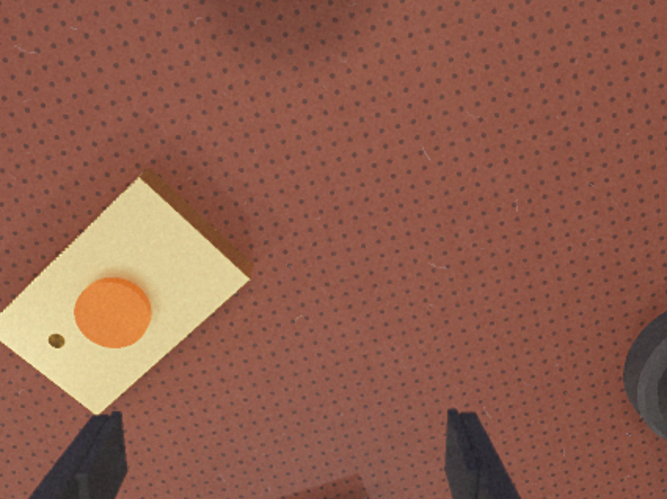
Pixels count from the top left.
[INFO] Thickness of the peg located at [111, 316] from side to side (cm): 3.8
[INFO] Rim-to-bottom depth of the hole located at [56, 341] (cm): 1.0
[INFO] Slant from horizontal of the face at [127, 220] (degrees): 0
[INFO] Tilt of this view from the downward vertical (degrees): 22
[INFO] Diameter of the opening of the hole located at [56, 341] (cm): 0.9
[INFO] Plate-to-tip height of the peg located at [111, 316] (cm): 0.6
